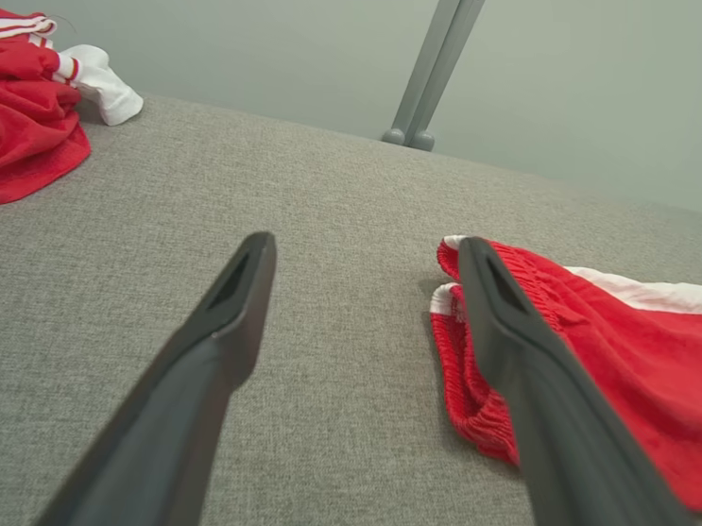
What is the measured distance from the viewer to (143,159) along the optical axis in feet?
0.984

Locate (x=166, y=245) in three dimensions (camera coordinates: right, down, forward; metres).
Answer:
(-0.099, -0.009, 0.247)

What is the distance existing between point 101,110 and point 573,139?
886 millimetres

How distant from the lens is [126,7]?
0.678m

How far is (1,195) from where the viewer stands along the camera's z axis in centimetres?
23.2

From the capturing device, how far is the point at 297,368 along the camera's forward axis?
0.702 ft

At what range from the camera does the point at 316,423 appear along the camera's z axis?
197mm

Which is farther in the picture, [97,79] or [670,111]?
[670,111]

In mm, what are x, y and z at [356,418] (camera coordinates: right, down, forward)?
(3, 70, 204)

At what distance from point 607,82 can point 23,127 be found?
3.081 feet

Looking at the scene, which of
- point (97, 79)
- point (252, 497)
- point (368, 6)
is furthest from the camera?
point (368, 6)

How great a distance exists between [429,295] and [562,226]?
20.4cm

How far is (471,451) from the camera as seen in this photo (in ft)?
0.689

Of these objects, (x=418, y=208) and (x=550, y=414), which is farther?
(x=418, y=208)

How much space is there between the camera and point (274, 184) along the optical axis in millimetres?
324

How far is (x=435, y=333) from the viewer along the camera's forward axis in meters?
0.253

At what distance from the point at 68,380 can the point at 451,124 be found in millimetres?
822

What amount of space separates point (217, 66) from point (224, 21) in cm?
7.2

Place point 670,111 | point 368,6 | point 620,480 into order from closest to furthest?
point 620,480 < point 368,6 < point 670,111

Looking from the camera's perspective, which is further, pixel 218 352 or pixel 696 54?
pixel 696 54

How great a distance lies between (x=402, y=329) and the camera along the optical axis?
0.833ft

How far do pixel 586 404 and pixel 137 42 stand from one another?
32.57 inches

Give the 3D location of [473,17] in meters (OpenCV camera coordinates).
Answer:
(0.201, -0.401, 0.741)
